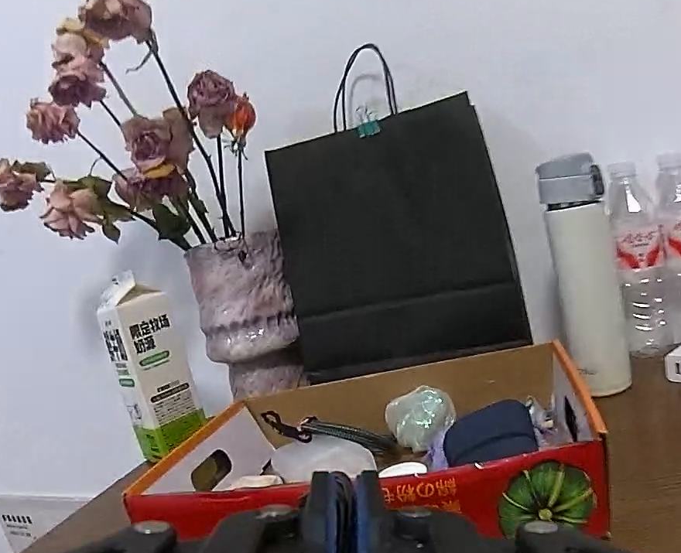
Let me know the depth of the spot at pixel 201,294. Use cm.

68 cm

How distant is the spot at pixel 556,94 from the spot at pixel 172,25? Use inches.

21 in

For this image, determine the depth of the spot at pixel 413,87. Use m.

0.68 m

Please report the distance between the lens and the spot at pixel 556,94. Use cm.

62 cm

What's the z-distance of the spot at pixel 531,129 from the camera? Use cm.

64 cm

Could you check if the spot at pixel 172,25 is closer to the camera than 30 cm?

no

